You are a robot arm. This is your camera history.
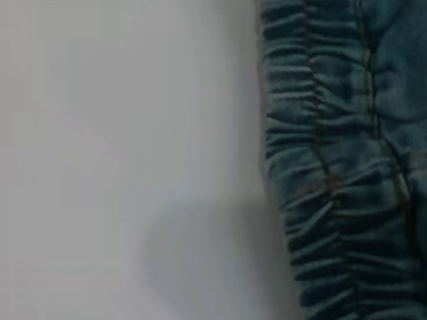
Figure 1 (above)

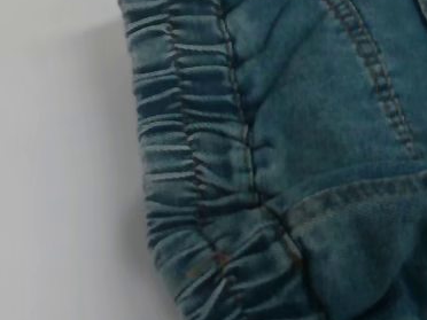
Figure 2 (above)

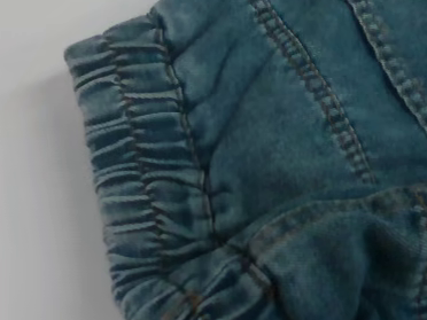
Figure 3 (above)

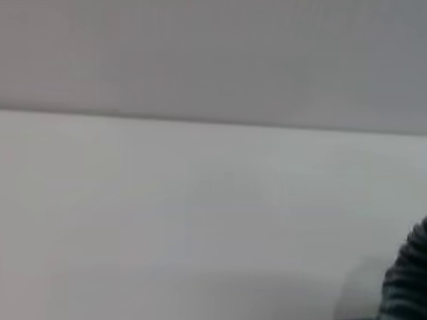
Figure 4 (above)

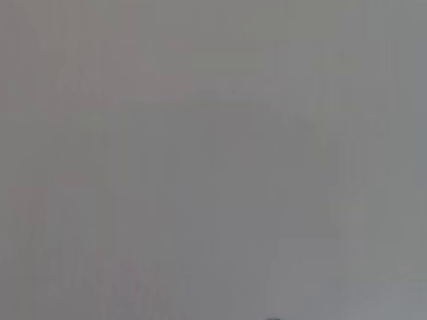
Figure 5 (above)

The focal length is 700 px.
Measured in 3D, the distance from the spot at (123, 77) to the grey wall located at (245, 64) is 0.085 m.
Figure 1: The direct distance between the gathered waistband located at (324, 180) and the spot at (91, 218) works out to 0.085 m.
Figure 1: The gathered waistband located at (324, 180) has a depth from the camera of 0.245 m.
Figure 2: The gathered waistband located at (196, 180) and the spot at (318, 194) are 0.046 m apart.
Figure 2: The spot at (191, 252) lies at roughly 0.251 m from the camera.
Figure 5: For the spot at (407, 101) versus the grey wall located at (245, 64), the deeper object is the spot at (407, 101).
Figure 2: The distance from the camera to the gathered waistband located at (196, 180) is 0.264 m.
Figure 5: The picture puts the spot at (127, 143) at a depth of 0.411 m.
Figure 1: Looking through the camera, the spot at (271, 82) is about 0.268 m away.
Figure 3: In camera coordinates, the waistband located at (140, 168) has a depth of 0.279 m.
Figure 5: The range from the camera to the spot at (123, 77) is 0.395 m.
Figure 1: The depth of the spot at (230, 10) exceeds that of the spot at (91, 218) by 0.041 m.
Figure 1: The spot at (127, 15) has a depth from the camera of 0.297 m.
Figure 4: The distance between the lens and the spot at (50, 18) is 0.306 m.
